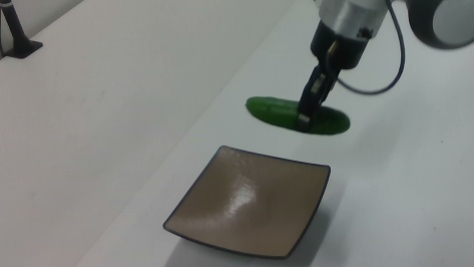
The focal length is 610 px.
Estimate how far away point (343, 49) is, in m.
0.832
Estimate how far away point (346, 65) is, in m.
0.850
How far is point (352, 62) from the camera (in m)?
0.852
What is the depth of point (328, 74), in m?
0.856
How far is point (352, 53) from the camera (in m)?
0.839
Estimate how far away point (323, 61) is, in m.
0.848
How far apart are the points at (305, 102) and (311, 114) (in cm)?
2.3
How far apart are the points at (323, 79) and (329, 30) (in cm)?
7.0
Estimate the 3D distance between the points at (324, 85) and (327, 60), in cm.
4.0
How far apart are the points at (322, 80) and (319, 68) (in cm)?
1.7
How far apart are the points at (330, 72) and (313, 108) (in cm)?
5.6
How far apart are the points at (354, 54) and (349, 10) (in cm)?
7.3
